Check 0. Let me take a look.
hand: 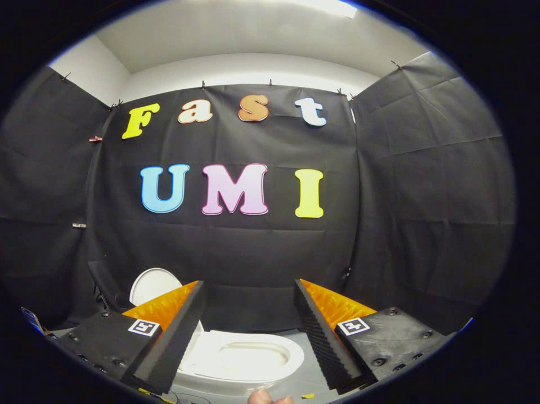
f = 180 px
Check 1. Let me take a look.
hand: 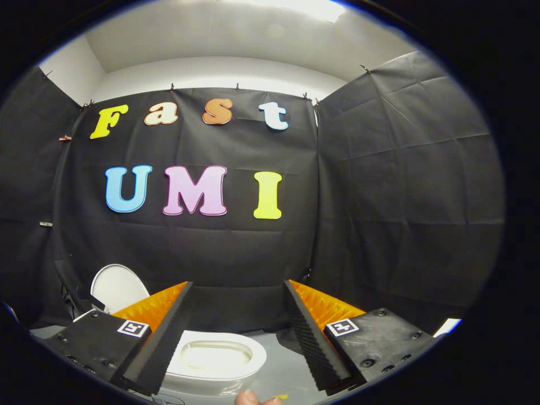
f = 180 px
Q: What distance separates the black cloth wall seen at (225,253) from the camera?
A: About 100.2 cm.
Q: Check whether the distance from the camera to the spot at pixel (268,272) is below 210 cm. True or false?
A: True.
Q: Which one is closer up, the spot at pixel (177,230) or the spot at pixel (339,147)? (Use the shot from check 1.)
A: The spot at pixel (177,230).
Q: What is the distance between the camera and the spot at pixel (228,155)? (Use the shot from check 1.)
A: It's about 105.9 cm away.
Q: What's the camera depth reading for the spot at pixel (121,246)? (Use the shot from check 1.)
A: About 81.2 cm.
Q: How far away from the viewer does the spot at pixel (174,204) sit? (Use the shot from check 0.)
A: Approximately 97.6 cm.
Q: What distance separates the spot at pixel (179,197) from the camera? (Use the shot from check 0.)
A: 98.2 cm from the camera.
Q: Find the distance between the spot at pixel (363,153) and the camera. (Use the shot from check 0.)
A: 107.7 cm, roughly.
